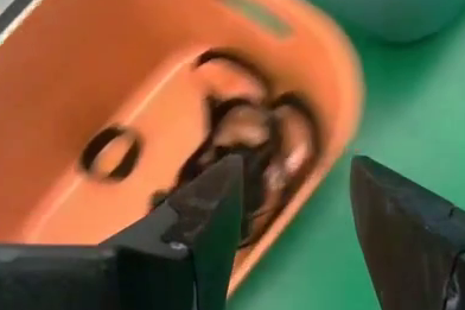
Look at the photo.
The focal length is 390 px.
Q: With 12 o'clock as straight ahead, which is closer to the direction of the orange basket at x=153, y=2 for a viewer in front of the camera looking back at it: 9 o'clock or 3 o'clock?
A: 3 o'clock
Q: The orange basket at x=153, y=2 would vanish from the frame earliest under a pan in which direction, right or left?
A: right
